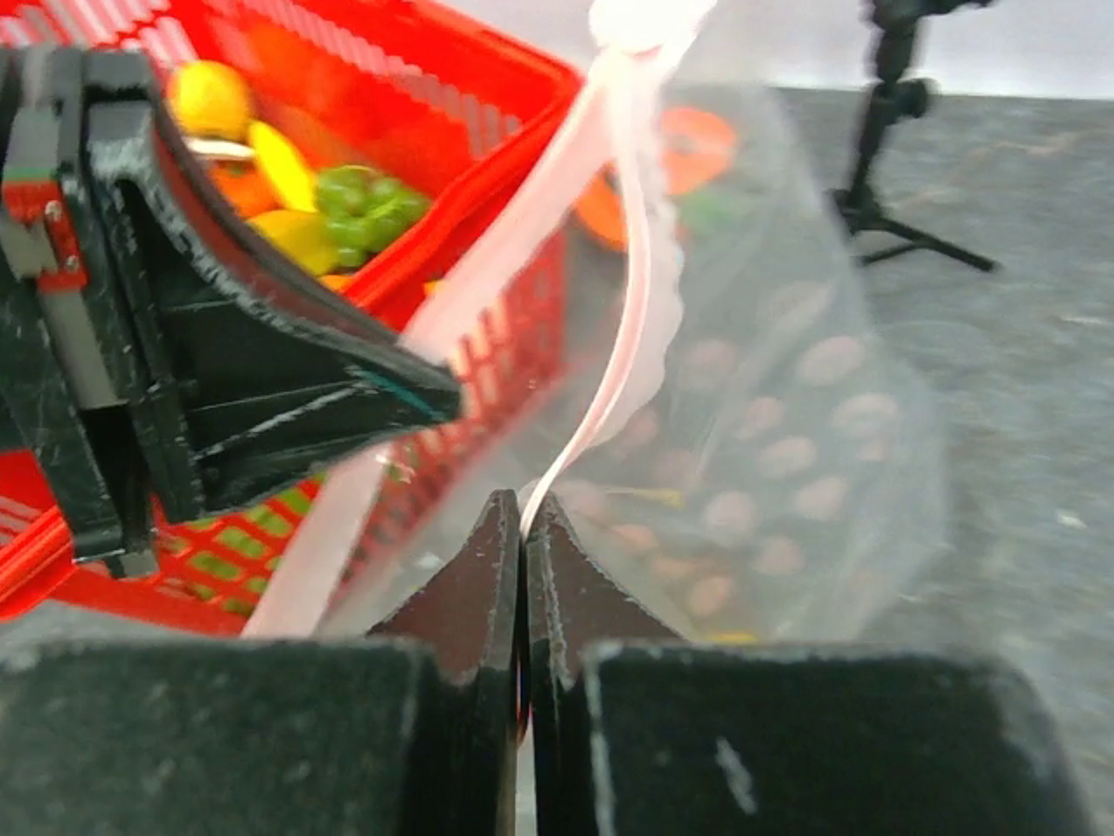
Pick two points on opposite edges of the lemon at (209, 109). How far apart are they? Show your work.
Physical span ~ 5.6 cm
Edges: (206, 138), (215, 64)
Span in the image = sqrt((215 - 206)**2 + (138 - 64)**2) = 75 px
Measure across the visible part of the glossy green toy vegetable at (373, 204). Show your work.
Physical span ~ 6.4 cm
Edges: (326, 225), (410, 188)
Span in the image = sqrt((410 - 326)**2 + (225 - 188)**2) = 92 px
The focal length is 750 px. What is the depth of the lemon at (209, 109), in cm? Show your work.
Distance = focal length * physical span / span in the image = 750 * 5.6 / 75 = 56.0 cm
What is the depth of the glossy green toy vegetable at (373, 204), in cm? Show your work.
Distance = focal length * physical span / span in the image = 750 * 6.4 / 92 = 52.2 cm
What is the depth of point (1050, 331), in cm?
49.4
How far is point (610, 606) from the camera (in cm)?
8.8
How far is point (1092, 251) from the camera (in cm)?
52.2
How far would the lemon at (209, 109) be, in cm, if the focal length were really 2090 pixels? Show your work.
Distance = focal length * physical span / span in the image = 2090 * 5.6 / 75 = 156.1 cm
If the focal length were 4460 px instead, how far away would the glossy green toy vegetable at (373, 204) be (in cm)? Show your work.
Distance = focal length * physical span / span in the image = 4460 * 6.4 / 92 = 310.3 cm
